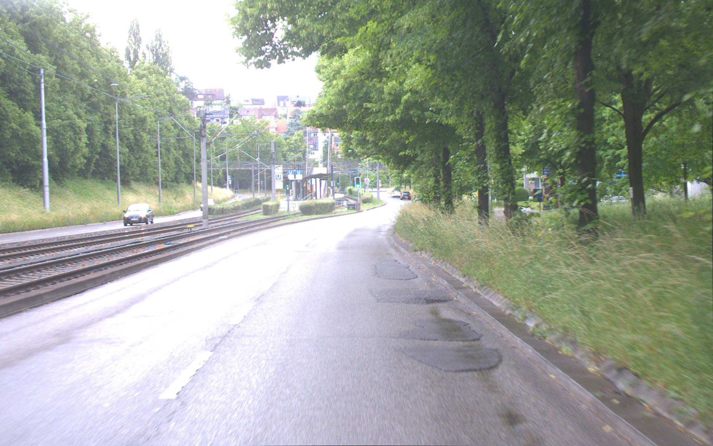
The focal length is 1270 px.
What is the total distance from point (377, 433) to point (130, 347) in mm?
5588

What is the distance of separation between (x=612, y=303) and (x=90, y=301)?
33.7ft

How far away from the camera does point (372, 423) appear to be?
8886 mm

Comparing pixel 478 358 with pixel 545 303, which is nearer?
pixel 478 358

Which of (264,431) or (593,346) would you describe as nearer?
(264,431)

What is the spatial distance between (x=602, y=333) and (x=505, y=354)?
1.87 meters

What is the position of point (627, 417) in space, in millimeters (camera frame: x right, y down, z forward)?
(1854, 1340, 8620)

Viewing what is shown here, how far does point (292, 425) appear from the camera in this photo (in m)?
8.78

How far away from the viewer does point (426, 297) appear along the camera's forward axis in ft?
67.5

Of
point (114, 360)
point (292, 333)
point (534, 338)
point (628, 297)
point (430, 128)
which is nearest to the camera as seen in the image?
point (628, 297)

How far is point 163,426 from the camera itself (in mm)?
8632

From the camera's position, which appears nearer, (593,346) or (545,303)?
(593,346)

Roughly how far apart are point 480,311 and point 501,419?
845cm

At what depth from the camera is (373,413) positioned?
931cm

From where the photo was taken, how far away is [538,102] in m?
23.5

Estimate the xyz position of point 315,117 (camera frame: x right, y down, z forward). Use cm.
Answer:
(-124, -326, 4136)

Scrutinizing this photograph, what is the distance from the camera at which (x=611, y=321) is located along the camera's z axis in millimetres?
10857

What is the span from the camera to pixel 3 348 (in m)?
13.4

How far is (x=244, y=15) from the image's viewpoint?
2417 centimetres

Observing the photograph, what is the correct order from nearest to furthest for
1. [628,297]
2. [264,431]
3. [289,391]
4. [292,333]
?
[264,431]
[289,391]
[628,297]
[292,333]

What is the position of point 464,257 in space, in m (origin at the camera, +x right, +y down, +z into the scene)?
(2.34, 0.82, 26.88)

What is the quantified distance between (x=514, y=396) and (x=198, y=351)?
3969 millimetres

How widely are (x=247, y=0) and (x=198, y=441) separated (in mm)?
17264
